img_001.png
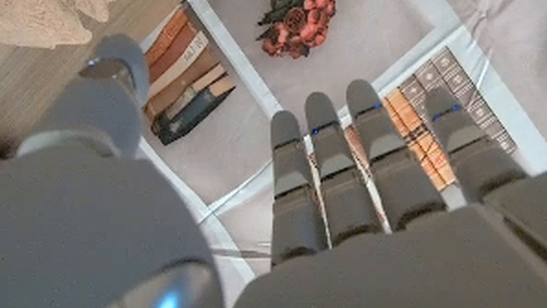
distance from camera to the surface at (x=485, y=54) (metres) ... 0.340
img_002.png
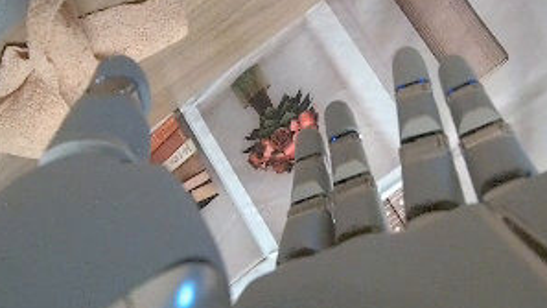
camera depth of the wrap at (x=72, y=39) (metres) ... 0.184
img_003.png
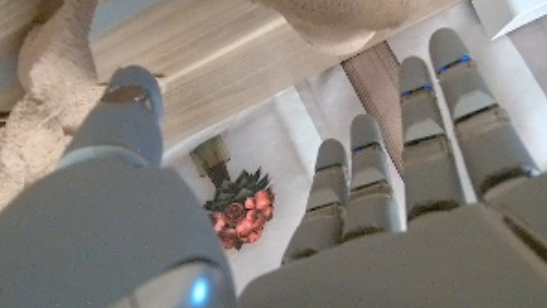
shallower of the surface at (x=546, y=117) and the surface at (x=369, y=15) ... surface at (x=369, y=15)
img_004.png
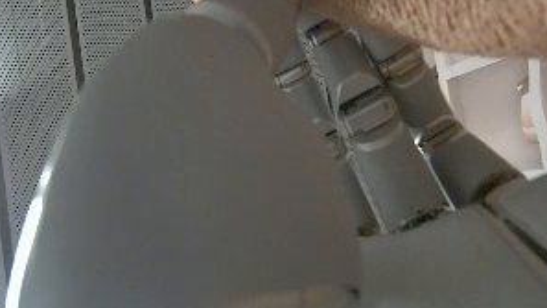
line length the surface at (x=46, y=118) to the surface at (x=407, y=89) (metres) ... 1.102
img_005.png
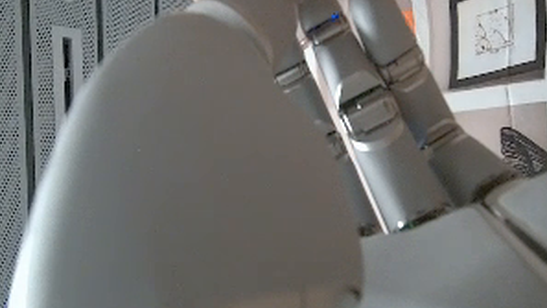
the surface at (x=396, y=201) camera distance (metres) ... 0.108
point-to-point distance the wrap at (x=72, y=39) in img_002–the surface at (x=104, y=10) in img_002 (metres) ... 0.066
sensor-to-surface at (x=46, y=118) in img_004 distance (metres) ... 1.044
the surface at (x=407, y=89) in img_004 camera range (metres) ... 0.122
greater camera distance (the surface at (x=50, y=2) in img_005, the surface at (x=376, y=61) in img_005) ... surface at (x=50, y=2) in img_005
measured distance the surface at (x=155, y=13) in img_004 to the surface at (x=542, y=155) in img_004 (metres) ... 1.039
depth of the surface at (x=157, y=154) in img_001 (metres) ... 0.525
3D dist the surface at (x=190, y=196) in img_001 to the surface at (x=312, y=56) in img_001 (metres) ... 0.236
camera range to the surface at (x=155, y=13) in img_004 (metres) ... 1.197
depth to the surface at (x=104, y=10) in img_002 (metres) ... 0.242
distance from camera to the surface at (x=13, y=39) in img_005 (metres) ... 1.101
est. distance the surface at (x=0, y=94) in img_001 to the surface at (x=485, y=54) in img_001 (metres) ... 0.437
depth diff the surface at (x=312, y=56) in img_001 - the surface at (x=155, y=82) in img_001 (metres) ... -0.090
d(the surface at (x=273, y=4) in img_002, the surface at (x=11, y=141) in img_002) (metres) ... 0.221
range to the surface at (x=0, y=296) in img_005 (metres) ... 1.106
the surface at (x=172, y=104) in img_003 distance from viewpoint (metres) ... 0.328
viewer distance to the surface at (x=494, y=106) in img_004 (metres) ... 0.585
